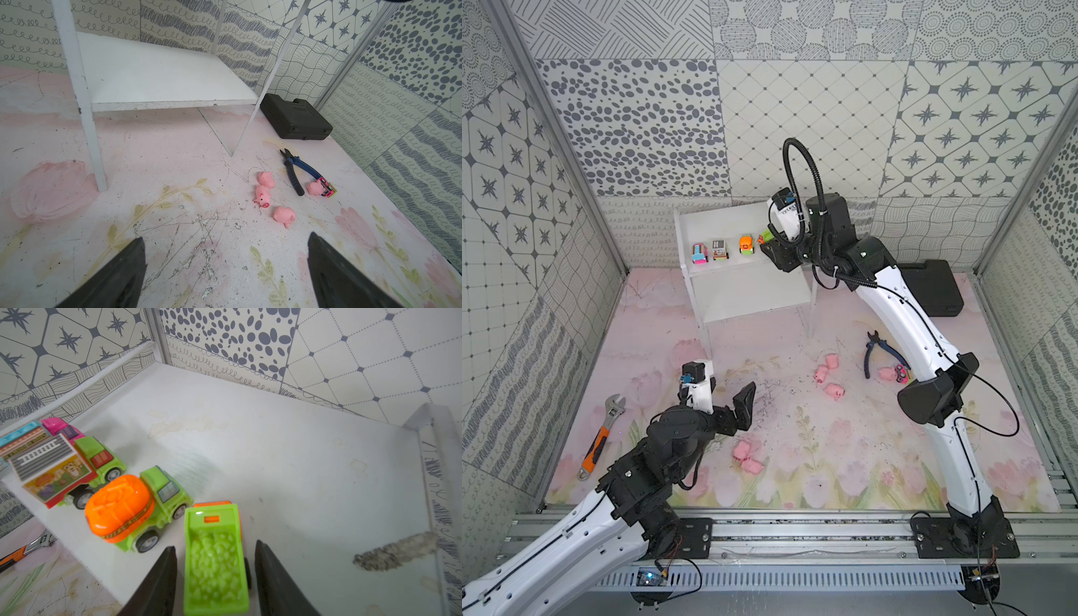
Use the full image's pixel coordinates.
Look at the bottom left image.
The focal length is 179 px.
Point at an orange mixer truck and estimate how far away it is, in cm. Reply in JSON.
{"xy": [126, 506], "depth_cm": 8.7}
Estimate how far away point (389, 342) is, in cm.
20.7
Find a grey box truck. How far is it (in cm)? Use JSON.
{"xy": [51, 467], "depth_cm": 9.9}
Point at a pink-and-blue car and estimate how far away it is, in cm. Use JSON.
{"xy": [30, 431], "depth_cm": 12.6}
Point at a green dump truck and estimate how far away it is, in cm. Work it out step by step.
Pixel: (214, 559)
Opposite edges: (185, 559), (243, 558)
Size in the image = sqrt((243 - 185)^2 + (559 - 558)^2) = 58 px
Physical size ≈ 2.6 cm
Depth = focal length * physical size / size in the image = 179 * 2.6 / 58 = 8.0 cm
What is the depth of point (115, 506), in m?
0.09
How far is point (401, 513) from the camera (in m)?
0.11
